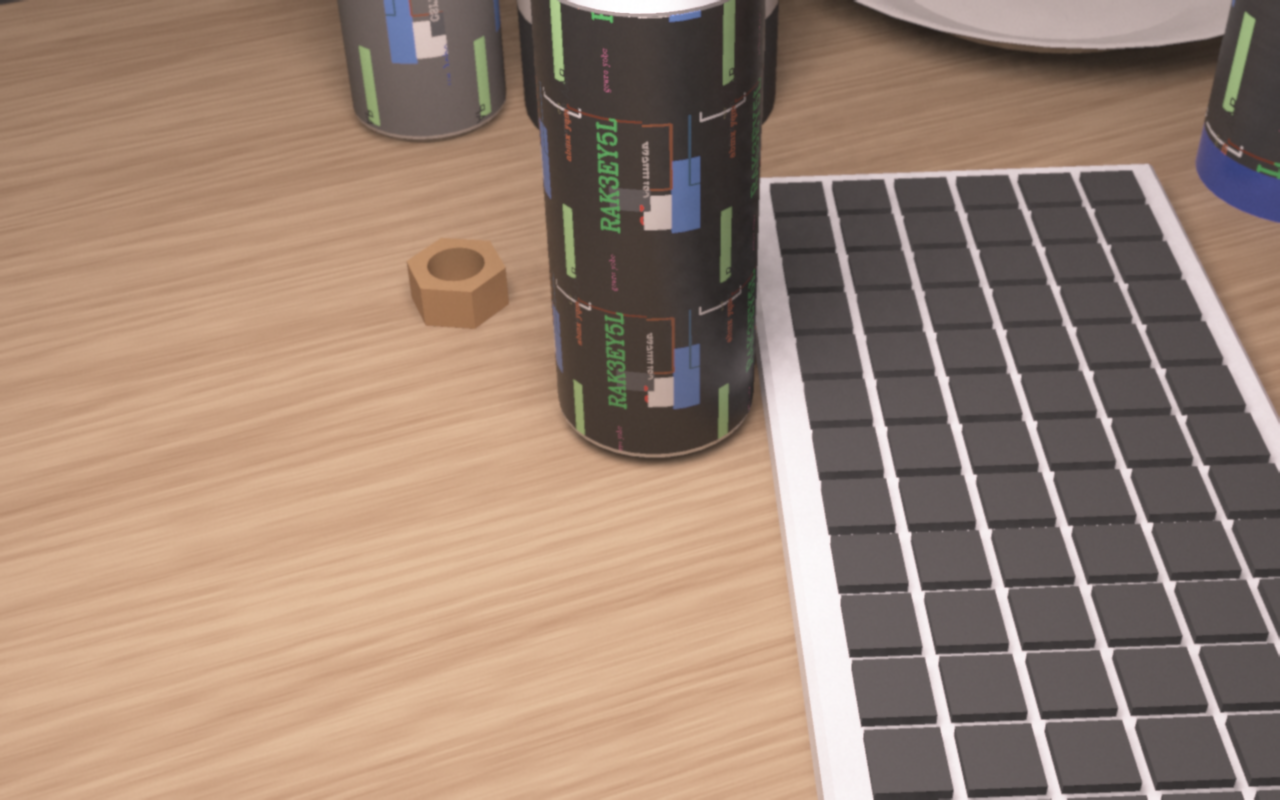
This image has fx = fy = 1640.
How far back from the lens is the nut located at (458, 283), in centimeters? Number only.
47.1

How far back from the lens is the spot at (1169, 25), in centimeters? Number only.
59.5

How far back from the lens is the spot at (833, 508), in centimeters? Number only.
39.2

